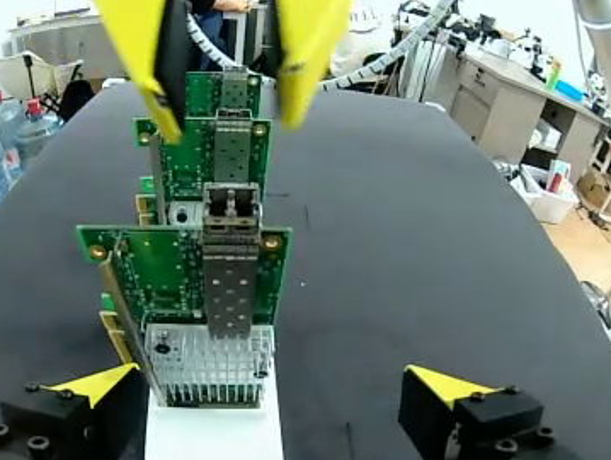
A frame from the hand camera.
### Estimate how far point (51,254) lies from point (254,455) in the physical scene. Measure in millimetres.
241 millimetres.

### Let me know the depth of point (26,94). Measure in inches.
57.6 inches.

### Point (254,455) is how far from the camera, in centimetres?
17.5 centimetres.

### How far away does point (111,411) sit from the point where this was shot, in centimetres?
7.8 centimetres.

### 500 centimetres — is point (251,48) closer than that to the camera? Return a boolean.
True

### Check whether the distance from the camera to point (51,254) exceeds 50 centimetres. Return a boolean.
False

